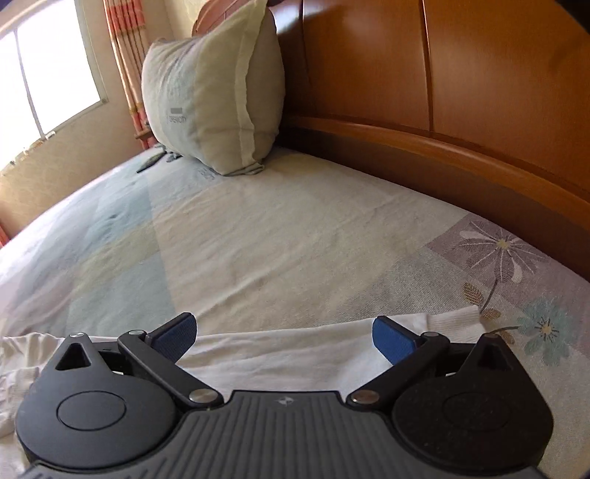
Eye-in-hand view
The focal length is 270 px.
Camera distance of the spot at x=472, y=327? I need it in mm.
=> 160mm from the camera.
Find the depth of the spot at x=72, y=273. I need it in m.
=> Roughly 0.380m.
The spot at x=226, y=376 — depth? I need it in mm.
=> Looks like 189mm.
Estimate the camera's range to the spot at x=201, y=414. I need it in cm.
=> Approximately 5.0cm.
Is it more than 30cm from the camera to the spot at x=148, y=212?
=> Yes
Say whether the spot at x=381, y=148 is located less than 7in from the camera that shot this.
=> No
